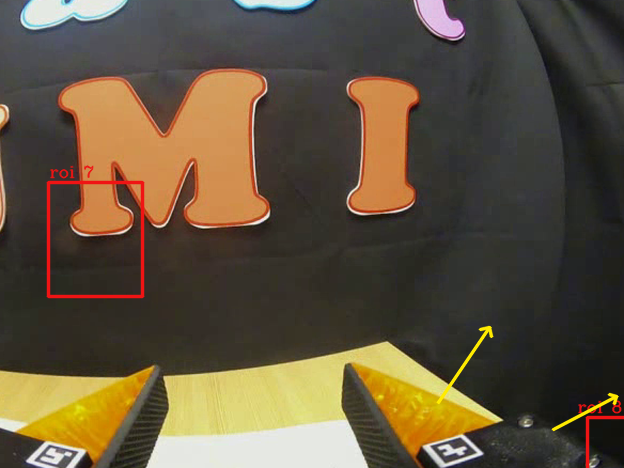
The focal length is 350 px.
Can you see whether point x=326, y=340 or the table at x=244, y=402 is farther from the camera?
point x=326, y=340
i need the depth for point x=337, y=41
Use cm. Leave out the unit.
55
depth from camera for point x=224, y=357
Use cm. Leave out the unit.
71
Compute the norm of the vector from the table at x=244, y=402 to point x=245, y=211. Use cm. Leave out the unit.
44
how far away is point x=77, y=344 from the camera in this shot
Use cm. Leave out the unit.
58
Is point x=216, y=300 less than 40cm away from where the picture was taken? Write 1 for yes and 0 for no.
0
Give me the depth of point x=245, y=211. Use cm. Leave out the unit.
60
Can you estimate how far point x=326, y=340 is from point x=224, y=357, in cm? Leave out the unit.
24
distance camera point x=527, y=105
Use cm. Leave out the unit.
66
